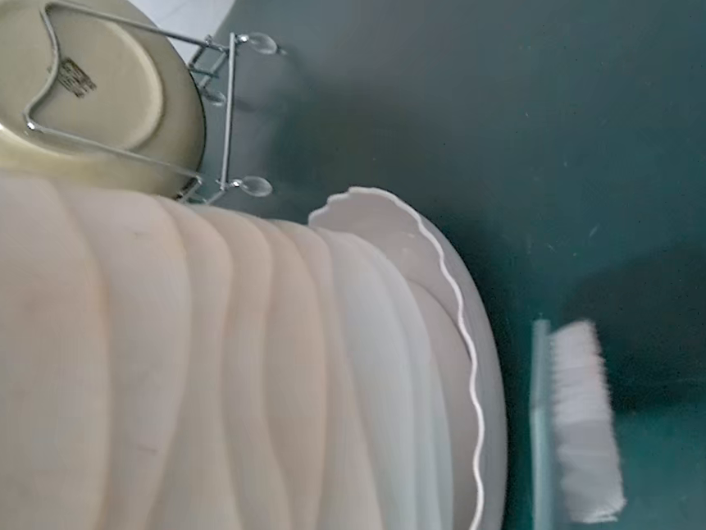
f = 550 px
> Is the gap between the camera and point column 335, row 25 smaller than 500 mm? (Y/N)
Y
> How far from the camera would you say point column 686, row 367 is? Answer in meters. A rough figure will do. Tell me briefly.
Point column 686, row 367 appears at a camera distance of 0.14 m.
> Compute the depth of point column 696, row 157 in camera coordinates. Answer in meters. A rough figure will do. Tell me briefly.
The distance between the lens and point column 696, row 157 is 0.14 m.
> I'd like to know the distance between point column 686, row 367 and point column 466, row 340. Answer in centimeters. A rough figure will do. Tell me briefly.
Going straight from point column 686, row 367 to point column 466, row 340 covers 8 cm.
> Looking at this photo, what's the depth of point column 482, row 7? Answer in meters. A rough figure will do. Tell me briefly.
Point column 482, row 7 sits 0.25 m from the camera.
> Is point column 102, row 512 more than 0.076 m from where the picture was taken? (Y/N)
Y
